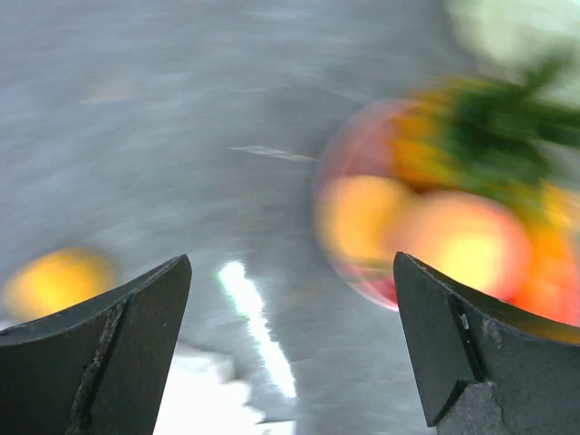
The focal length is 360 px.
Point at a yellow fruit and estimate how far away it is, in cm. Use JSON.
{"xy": [71, 275], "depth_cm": 31.1}
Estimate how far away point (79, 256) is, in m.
0.339
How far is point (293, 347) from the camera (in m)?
0.342
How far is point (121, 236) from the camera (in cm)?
34.4
